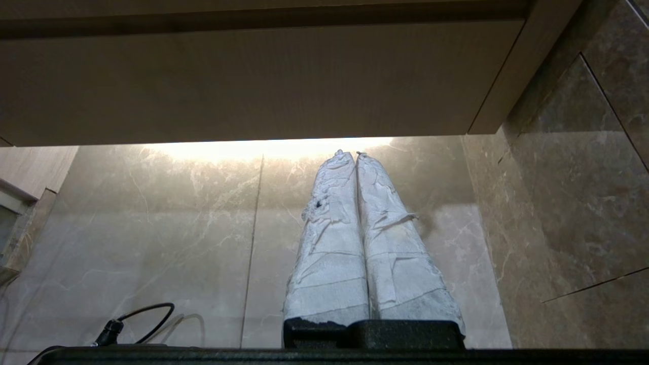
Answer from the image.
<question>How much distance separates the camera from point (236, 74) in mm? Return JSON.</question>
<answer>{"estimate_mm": 545}</answer>
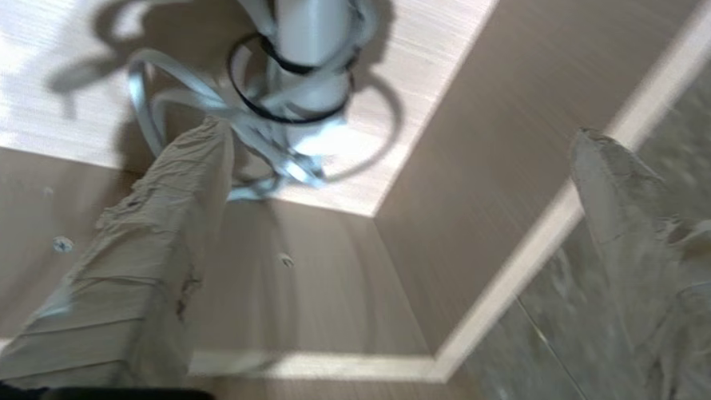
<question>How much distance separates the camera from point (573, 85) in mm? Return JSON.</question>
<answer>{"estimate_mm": 233}</answer>
